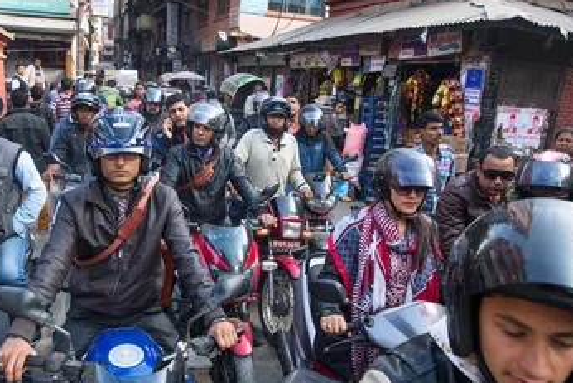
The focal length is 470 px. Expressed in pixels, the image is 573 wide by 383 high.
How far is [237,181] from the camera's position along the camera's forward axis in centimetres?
431

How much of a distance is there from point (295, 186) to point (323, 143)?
3.40 feet

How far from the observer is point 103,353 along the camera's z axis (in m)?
1.99

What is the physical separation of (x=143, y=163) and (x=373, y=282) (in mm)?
1437

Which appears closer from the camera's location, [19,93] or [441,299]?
[441,299]

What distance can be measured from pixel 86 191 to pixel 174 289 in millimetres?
1723

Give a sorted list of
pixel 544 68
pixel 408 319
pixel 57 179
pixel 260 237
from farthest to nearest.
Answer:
pixel 544 68, pixel 57 179, pixel 260 237, pixel 408 319

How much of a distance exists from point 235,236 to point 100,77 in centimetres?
1944

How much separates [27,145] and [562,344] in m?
6.66

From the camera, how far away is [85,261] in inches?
98.3

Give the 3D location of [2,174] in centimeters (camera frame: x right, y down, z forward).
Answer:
(-222, -13, 357)

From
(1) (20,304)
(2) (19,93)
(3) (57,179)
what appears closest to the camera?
(1) (20,304)

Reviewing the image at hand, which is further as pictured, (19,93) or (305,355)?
(19,93)

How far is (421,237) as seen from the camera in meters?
2.70

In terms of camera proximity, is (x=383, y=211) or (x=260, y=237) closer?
(x=383, y=211)

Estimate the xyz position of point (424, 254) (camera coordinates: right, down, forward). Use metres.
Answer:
(0.76, 0.35, 2.68)

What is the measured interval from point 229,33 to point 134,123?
848 inches

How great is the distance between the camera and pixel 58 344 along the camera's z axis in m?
2.22

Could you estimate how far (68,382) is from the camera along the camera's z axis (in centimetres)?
201

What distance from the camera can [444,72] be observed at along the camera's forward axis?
438 inches

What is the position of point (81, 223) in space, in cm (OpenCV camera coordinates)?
(-108, 17, 244)

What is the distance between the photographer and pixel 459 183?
11.5 ft

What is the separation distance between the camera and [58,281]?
2294 millimetres
